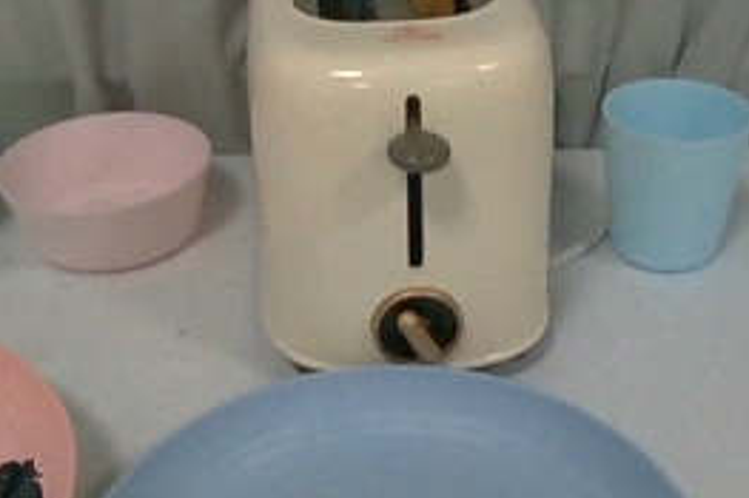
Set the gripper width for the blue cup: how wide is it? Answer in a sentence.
Width-wise, the blue cup comes in at 67mm.
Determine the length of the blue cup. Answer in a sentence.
The longest measurement of the blue cup is around 105mm.
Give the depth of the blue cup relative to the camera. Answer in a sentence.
By my estimate, the blue cup is 588mm from the camera.
